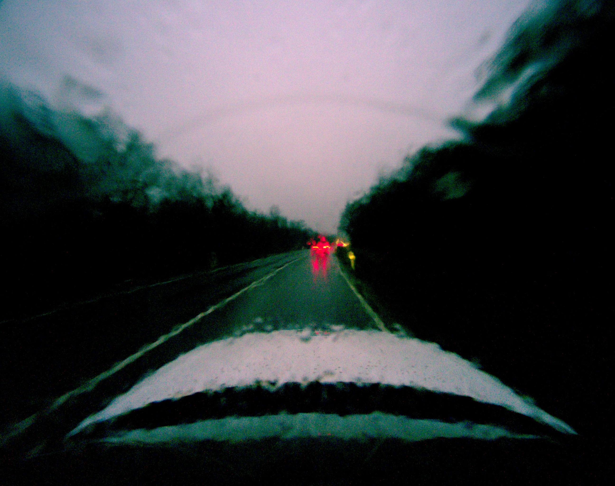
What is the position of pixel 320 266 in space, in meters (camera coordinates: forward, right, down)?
(29.83, 1.13, 3.22)

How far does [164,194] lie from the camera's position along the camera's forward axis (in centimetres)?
2843

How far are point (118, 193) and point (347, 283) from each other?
22674 mm

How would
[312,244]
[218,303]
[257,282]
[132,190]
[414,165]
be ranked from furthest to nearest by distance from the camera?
[312,244]
[132,190]
[257,282]
[218,303]
[414,165]

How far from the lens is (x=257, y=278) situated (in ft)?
31.1

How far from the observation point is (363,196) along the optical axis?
30.5 meters

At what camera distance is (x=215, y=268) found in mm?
15068

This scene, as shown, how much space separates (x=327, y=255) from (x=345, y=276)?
63.8 feet

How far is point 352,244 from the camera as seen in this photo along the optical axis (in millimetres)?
14625

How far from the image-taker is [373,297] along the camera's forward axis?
687cm

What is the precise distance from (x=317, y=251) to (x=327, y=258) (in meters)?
1.62

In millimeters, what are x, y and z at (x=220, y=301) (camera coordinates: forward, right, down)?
(6005, -2374, 1552)

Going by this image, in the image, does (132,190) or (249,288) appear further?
(132,190)

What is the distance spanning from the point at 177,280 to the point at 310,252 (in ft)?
68.7

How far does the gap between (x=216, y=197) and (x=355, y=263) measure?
2502cm

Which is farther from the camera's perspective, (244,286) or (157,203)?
(157,203)

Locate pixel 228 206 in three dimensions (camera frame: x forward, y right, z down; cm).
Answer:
(3215, -1167, -491)

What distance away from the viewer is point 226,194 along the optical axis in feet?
108

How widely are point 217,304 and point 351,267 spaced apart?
10.0 metres

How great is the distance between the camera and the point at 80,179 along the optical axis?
12.1m

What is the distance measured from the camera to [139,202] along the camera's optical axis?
2457 centimetres

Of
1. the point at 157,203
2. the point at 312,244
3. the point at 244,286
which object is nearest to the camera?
the point at 244,286

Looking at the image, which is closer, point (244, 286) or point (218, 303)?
point (218, 303)
